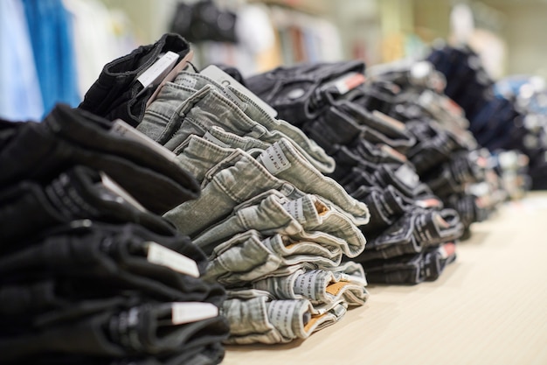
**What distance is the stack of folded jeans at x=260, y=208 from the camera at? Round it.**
about 88 centimeters

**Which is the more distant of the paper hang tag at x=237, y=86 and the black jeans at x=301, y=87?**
the black jeans

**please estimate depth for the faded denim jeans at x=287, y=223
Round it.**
about 88 centimeters

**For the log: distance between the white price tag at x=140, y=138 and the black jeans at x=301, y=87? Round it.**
about 43 centimeters

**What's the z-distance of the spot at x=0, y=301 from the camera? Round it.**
about 69 centimeters

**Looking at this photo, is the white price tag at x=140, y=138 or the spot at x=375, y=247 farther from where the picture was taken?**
the spot at x=375, y=247

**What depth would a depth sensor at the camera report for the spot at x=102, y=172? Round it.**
about 76 centimeters

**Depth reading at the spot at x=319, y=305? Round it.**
about 92 centimeters

